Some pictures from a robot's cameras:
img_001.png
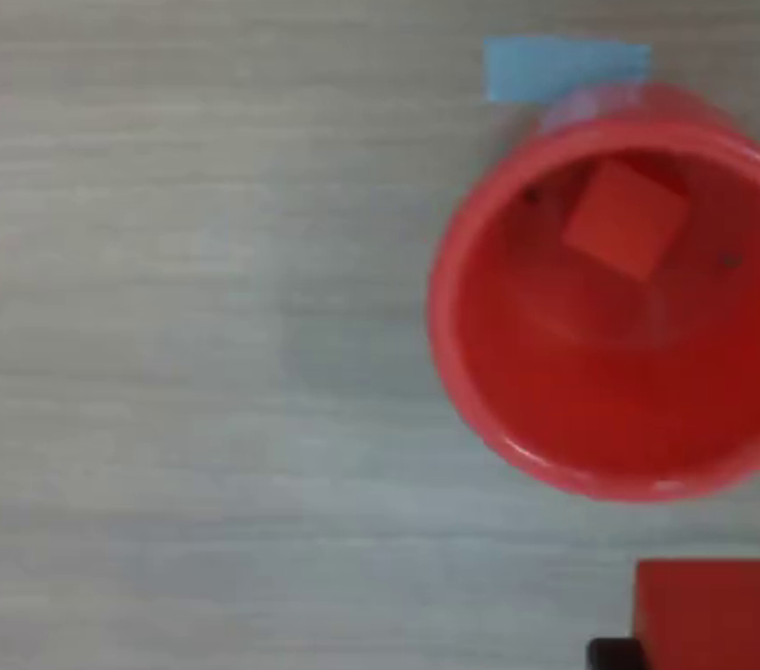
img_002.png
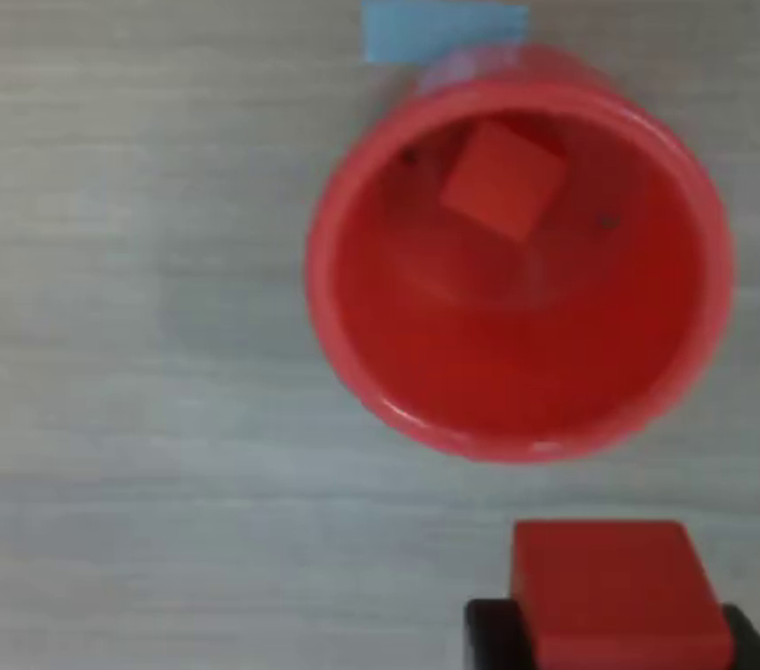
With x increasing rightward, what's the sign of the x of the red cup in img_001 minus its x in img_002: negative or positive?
Positive.
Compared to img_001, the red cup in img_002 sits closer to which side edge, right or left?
Left.
